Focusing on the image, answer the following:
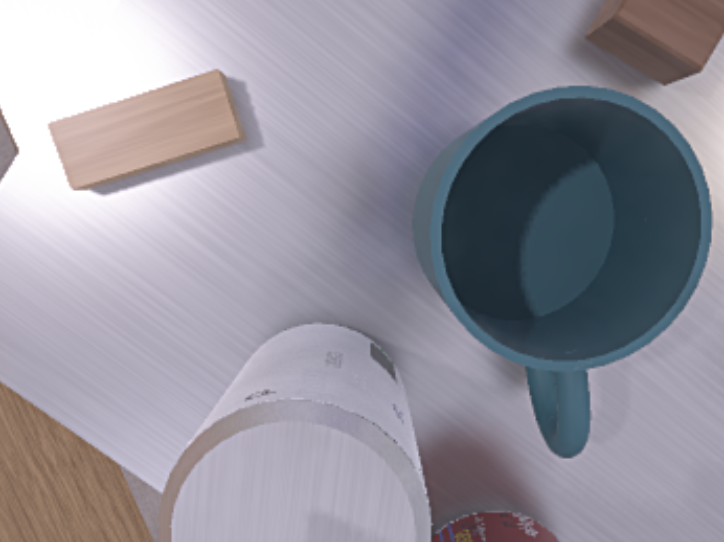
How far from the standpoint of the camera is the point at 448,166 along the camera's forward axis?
0.699 ft

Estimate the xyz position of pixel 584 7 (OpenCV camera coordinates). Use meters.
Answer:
(0.079, -0.092, 0.287)

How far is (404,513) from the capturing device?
178 mm

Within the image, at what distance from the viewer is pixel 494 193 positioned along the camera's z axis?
0.948 ft

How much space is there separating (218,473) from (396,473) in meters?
0.041

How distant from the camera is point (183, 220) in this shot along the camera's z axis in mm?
294

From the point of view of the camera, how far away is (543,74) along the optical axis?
11.39 inches

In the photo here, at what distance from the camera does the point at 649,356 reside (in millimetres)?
298

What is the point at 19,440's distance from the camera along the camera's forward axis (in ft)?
2.893

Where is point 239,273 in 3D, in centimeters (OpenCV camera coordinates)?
(-4.6, 0.1, 29.6)

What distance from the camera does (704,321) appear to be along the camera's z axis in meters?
0.297

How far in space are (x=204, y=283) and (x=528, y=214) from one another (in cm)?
12.3
